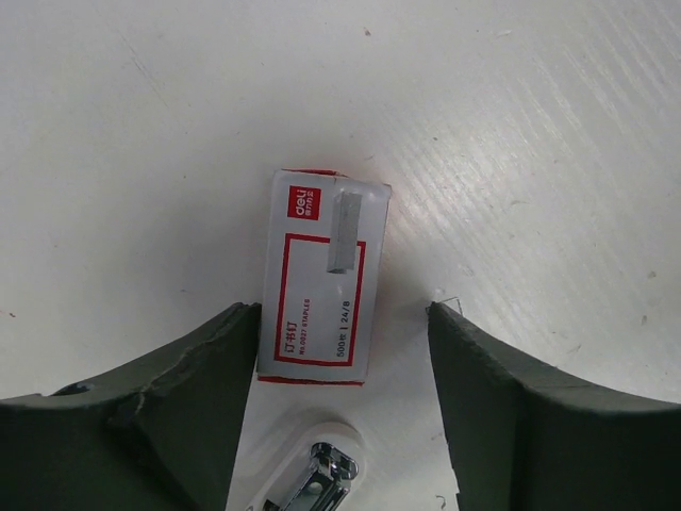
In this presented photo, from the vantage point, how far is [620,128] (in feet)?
0.461

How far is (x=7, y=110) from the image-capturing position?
14.5 centimetres

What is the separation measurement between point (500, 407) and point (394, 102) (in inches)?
4.08

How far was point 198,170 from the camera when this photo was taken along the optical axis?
14.6 centimetres

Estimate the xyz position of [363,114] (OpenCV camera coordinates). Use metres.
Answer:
(0.008, -0.050, 0.142)

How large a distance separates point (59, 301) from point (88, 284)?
1.4 centimetres

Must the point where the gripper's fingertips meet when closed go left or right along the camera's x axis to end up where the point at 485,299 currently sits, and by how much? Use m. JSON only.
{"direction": "right", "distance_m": 0.052}

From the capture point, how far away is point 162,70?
5.59 inches

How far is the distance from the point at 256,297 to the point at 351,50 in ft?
0.301

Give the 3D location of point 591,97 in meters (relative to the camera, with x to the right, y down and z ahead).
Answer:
(0.084, -0.055, 0.139)

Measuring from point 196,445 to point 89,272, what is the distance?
0.094 m

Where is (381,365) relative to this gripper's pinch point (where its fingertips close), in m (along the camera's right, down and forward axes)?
(0.015, 0.021, 0.005)

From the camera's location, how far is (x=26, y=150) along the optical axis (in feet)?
0.483

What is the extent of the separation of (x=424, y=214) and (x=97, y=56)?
0.125m

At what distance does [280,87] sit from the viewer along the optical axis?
142 mm

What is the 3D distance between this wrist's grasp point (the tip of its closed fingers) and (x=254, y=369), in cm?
4.0

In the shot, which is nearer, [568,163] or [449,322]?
[449,322]

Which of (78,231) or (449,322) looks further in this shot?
(78,231)

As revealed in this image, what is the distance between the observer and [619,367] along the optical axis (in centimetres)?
15.2

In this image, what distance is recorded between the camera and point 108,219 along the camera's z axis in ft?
0.491

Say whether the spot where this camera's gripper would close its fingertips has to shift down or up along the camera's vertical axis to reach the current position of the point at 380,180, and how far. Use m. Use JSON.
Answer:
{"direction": "up", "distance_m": 0.046}

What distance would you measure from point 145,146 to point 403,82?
3.64 inches

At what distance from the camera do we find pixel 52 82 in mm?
144

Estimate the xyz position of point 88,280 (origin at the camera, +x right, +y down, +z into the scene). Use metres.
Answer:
(-0.093, 0.008, 0.153)

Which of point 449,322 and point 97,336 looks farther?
point 97,336

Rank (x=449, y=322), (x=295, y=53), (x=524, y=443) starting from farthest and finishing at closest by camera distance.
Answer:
1. (x=295, y=53)
2. (x=449, y=322)
3. (x=524, y=443)

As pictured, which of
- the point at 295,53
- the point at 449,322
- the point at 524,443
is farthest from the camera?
the point at 295,53
